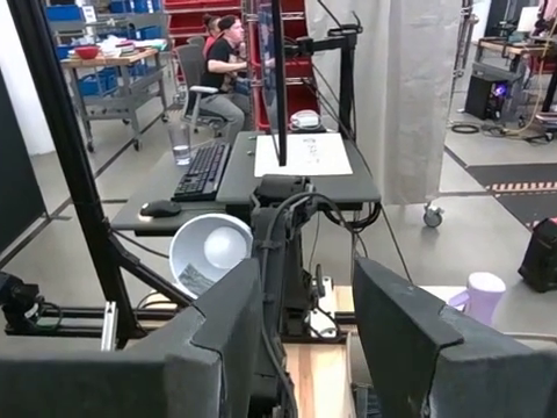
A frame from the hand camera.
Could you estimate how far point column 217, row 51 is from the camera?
Roughly 3.68 meters
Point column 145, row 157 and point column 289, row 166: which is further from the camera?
Point column 145, row 157
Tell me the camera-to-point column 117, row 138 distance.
Roughly 4.74 meters
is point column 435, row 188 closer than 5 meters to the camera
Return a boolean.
True
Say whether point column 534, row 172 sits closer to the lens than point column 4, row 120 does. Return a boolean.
False
